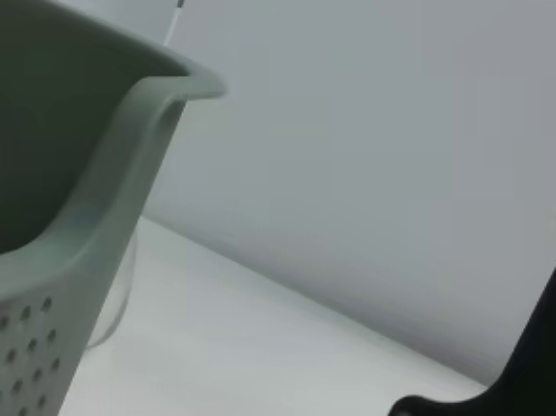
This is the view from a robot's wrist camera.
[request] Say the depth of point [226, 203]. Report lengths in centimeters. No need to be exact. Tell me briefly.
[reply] Point [226, 203] has a depth from the camera of 87 centimeters.
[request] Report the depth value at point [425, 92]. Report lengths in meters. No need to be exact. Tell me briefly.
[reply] The range from the camera to point [425, 92] is 0.83 meters.
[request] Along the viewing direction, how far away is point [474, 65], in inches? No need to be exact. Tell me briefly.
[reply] The distance between the lens and point [474, 65] is 32 inches.
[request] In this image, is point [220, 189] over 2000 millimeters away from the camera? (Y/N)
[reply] N
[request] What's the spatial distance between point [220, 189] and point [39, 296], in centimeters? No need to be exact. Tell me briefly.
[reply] The real-world distance between point [220, 189] and point [39, 296] is approximately 63 centimeters.
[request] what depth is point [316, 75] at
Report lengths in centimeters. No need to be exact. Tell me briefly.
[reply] The range from the camera to point [316, 75] is 84 centimeters.
